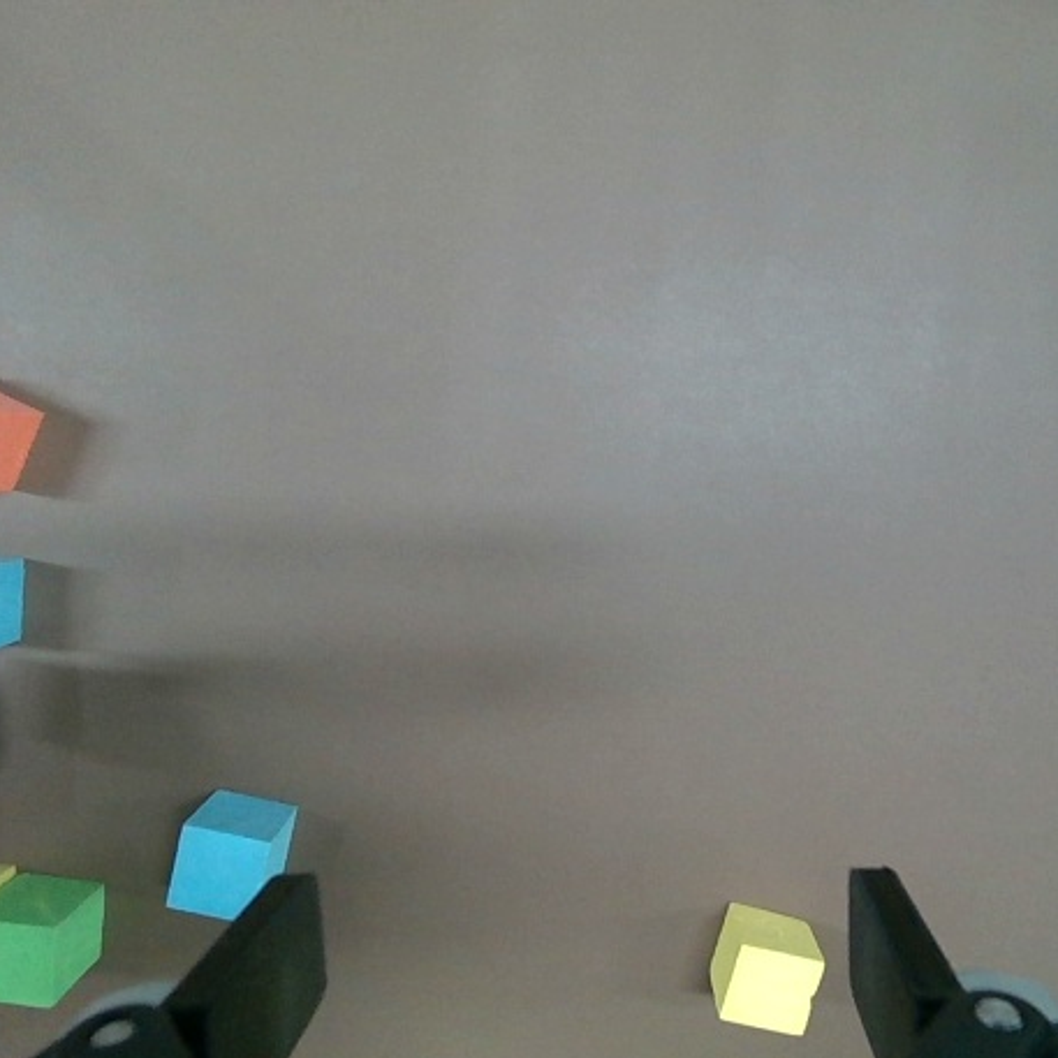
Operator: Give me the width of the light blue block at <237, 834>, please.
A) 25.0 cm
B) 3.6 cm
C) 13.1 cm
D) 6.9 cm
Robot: D)
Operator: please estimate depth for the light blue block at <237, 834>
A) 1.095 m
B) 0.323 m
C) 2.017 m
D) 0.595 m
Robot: D)
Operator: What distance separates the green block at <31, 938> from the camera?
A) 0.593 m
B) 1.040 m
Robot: A)
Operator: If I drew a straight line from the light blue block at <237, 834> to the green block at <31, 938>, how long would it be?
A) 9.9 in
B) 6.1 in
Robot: B)
